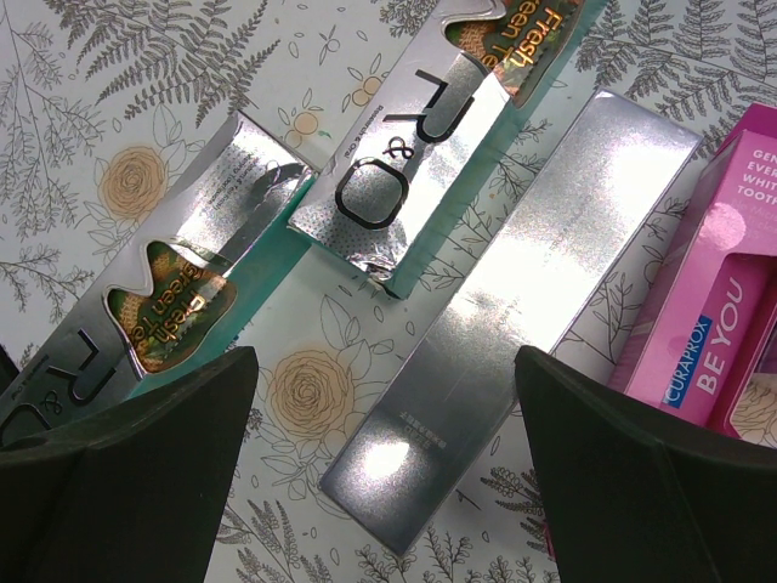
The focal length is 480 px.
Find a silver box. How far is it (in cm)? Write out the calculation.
Position in the image: (622, 154)
Opposite edges: (360, 523), (651, 112)
Size in the image = sqrt((651 - 360)^2 + (523 - 112)^2) = 504 px
Actual size ≈ 16.5 cm
Depth = focal length * actual size / size in the image = 480 * 16.5 / 504 = 15.7 cm
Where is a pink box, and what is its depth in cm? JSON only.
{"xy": [699, 339], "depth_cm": 15.6}
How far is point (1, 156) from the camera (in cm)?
27.0
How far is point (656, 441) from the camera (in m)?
0.07
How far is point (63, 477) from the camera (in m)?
0.06
